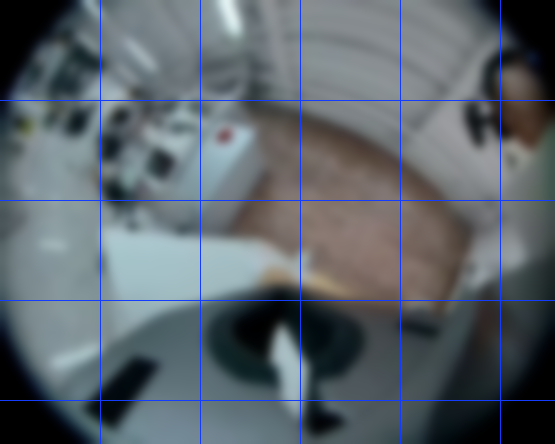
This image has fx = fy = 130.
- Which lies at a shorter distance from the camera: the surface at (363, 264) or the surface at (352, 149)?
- the surface at (363, 264)
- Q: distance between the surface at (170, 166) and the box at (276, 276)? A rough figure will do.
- 7ft
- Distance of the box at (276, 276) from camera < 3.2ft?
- yes
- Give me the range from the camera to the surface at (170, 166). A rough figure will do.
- 5ft
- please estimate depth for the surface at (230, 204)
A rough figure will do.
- 4ft
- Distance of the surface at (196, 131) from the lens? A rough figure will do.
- 4ft
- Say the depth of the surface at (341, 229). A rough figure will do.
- 4ft
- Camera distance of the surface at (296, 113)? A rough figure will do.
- 5ft
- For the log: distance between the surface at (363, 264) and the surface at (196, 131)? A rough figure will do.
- 8ft
